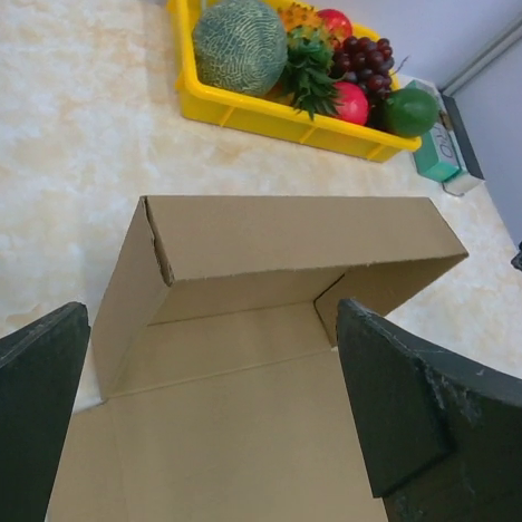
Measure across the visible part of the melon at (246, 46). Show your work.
Real span: about 10.7 cm
Edge pixels: (194, 46), (286, 46)
Span in the image = 286 - 194 = 92 px
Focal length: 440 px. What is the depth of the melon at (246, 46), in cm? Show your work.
Distance = focal length * real span / span in the image = 440 * 10.7 / 92 = 51.2 cm
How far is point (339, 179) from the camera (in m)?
0.621
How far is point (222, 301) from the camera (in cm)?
41.0
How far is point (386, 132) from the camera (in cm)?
62.4
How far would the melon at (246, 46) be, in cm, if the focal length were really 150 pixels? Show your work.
Distance = focal length * real span / span in the image = 150 * 10.7 / 92 = 17.4 cm
